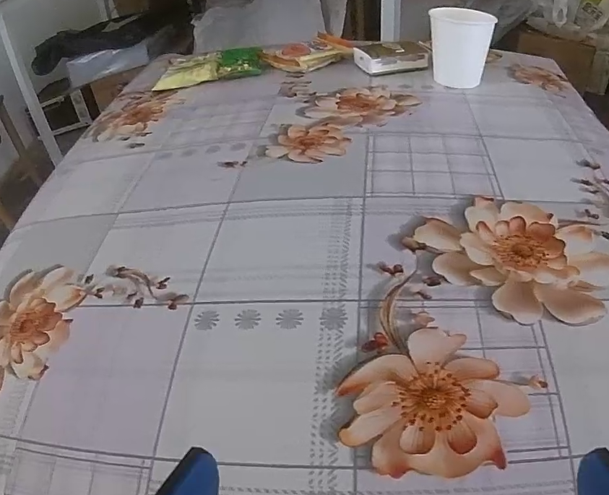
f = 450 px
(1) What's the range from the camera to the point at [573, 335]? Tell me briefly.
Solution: Somewhere near 0.205 metres.
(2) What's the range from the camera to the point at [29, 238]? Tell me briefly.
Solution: Somewhere near 0.354 metres.
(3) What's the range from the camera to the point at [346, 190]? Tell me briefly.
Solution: Somewhere near 0.325 metres.
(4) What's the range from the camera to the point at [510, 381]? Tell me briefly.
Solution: Somewhere near 0.193 metres.
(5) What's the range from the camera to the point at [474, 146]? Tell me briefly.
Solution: Somewhere near 0.355 metres.
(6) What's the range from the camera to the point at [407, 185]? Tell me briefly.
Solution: Somewhere near 0.322 metres.
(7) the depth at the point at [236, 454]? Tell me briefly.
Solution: Looks like 0.190 metres.
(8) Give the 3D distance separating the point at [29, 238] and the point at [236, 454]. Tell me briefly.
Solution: approx 0.298 metres
